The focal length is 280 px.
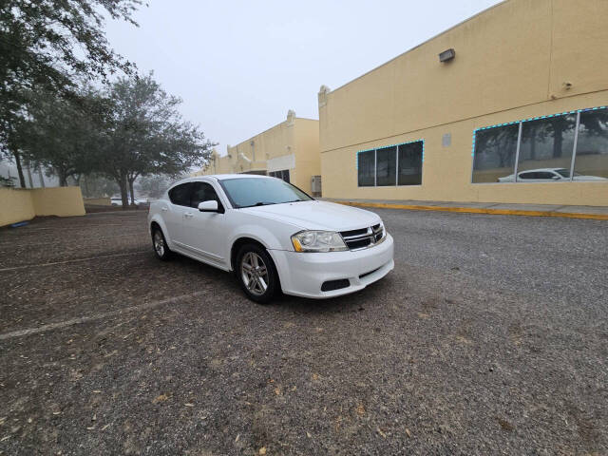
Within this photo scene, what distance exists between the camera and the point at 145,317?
2979 mm

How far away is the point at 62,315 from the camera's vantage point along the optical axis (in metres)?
3.11

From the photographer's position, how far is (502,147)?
33.4ft

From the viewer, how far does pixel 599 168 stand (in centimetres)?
820

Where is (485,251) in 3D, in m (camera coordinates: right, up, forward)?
(3.22, -0.41, 4.89)

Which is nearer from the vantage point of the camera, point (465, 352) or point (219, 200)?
point (465, 352)

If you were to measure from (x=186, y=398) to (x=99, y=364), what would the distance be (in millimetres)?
961

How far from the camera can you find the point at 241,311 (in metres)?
3.03

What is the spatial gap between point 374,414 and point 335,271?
1.28 m

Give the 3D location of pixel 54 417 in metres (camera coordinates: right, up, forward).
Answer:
(-1.57, -1.19, 1.74)

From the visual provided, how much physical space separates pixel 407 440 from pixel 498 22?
13388 mm

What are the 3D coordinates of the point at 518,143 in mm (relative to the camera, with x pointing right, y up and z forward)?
(7561, 2967, 9766)

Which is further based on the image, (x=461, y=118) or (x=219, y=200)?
(x=461, y=118)

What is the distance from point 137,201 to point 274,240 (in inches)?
1993

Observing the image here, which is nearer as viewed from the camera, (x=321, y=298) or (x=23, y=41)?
(x=321, y=298)

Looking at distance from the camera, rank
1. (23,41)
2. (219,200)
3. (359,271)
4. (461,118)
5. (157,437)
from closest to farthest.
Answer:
1. (157,437)
2. (359,271)
3. (219,200)
4. (23,41)
5. (461,118)

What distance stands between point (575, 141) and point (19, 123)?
20.6 meters

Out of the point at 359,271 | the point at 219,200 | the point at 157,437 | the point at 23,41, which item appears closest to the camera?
the point at 157,437

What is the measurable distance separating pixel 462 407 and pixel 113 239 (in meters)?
8.44

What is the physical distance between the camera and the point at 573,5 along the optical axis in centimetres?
823

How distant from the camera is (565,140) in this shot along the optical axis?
28.7 feet

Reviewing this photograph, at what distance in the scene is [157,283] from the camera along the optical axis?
4.01 metres

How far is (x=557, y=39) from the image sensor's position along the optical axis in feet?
28.3
